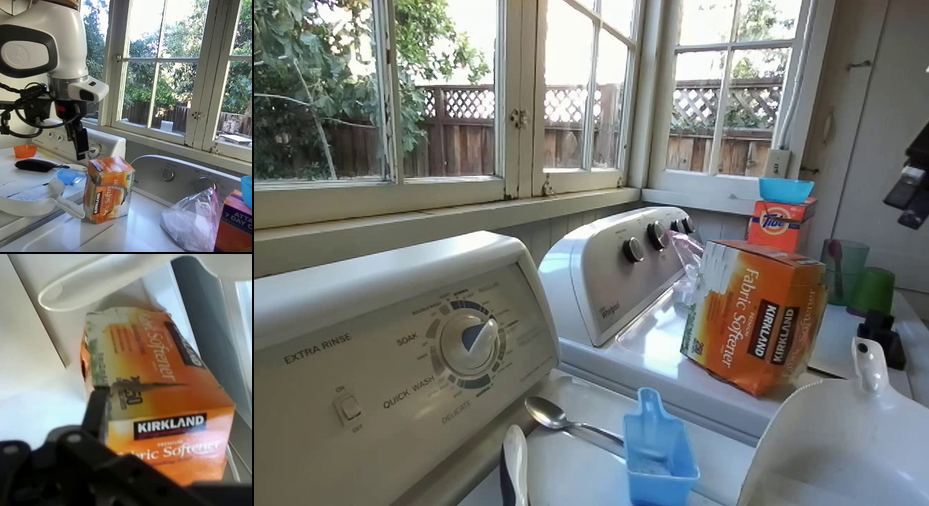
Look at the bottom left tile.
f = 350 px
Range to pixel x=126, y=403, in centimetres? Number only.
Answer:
26.3
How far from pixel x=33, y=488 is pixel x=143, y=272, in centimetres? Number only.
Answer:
22.4
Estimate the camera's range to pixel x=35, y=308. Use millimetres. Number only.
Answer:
371
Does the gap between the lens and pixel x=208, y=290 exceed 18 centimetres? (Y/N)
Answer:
Y
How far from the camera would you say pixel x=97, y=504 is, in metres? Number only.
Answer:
0.100
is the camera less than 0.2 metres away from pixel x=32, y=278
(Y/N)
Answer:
N
